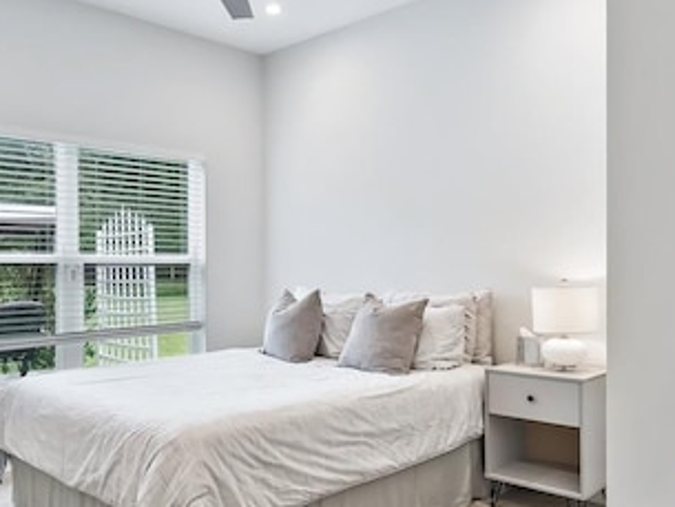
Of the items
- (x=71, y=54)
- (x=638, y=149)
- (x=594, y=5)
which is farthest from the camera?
(x=71, y=54)

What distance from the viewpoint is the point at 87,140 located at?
4358 millimetres

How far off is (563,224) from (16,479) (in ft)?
10.2

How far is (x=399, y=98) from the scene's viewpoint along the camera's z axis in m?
4.51

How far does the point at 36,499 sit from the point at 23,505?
0.18 m

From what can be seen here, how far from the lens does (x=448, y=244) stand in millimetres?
4226

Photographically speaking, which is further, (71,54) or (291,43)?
(291,43)

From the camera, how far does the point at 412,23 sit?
14.6ft

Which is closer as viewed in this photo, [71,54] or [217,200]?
[71,54]

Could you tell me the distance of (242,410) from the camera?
2.52 meters

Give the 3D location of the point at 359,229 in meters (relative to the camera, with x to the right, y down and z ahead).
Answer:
(0.16, -0.17, 4.74)

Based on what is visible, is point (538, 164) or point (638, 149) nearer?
point (638, 149)

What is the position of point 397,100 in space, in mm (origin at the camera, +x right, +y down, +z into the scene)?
(407, -1030, 4525)

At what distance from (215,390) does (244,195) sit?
8.61 feet

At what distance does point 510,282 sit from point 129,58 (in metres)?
2.94

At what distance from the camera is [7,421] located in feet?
10.2

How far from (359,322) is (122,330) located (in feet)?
5.99

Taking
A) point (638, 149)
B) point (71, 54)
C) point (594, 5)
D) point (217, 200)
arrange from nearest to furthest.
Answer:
point (638, 149)
point (594, 5)
point (71, 54)
point (217, 200)

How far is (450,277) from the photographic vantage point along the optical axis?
422cm

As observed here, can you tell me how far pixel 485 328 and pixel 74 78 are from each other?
3022 millimetres

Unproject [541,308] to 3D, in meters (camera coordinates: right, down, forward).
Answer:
(1.02, 0.28, 3.34)

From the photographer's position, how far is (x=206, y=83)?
200 inches

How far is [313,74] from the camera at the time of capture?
5.07 metres
